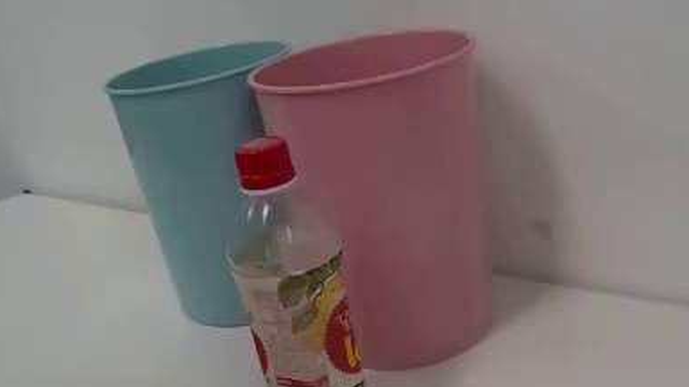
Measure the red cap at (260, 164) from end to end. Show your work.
Physical span ≈ 2.9 cm
Opposite edges: (239, 171), (288, 156)
Apparent span = √((288 − 239)² + (171 − 156)²) = 51 px
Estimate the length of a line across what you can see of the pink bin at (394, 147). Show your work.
Physical span ≈ 26.5 cm
Opposite edges: (359, 38), (396, 368)
Apparent span = √((396 − 359)² + (368 − 38)²) = 332 px
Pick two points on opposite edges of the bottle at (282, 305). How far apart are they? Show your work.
Physical span ≈ 5.9 cm
Opposite edges: (248, 315), (344, 288)
Apparent span = √((344 − 248)² + (315 − 288)²) = 100 px
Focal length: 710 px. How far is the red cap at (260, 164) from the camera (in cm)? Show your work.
Distance = focal length × physical span ÷ apparent span = 710 × 2.9 ÷ 51 = 40.4 cm
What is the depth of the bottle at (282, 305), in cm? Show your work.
Distance = focal length × physical span ÷ apparent span = 710 × 5.9 ÷ 100 = 41.9 cm
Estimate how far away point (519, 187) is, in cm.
57.8
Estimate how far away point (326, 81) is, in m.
0.580
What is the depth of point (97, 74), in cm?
87.0
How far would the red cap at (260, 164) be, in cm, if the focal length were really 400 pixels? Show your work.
Distance = focal length × physical span ÷ apparent span = 400 × 2.9 ÷ 51 = 22.7 cm
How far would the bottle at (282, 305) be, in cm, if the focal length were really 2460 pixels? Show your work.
Distance = focal length × physical span ÷ apparent span = 2460 × 5.9 ÷ 100 = 145.1 cm
